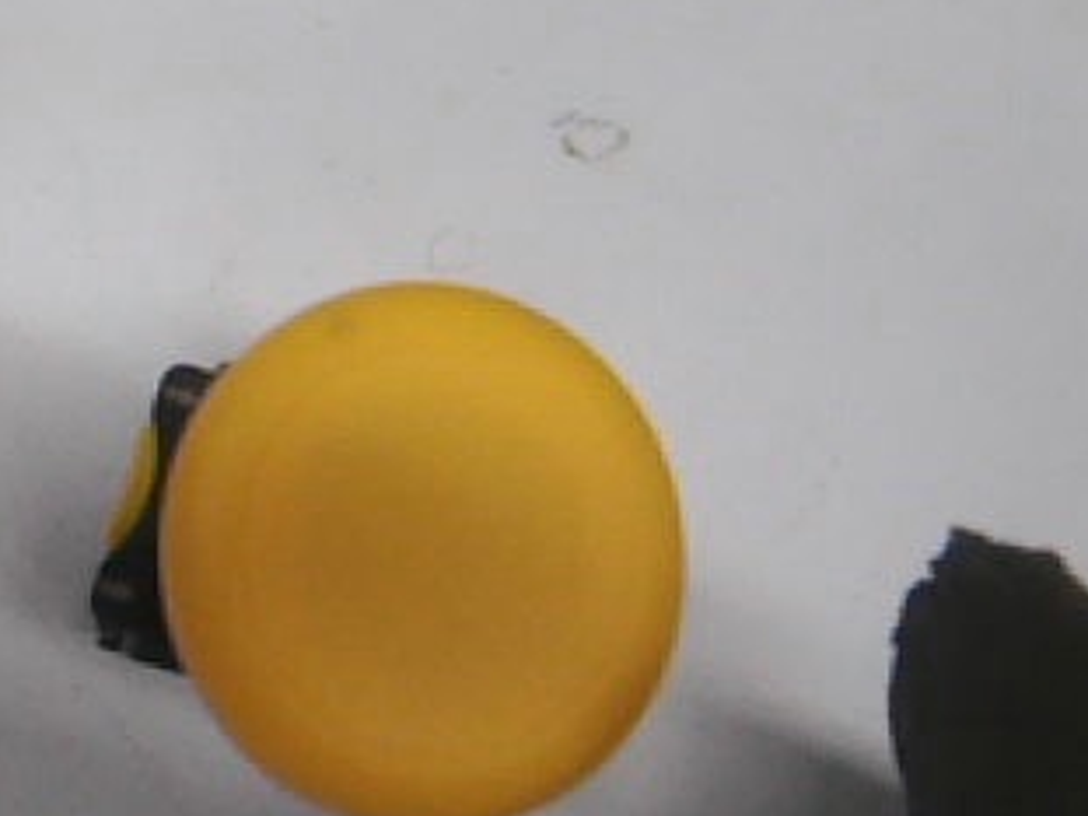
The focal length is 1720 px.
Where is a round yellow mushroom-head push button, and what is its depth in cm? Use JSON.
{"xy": [421, 558], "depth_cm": 12.3}
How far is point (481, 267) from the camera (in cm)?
20.8
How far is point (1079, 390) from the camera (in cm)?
22.0
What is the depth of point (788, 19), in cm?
22.2
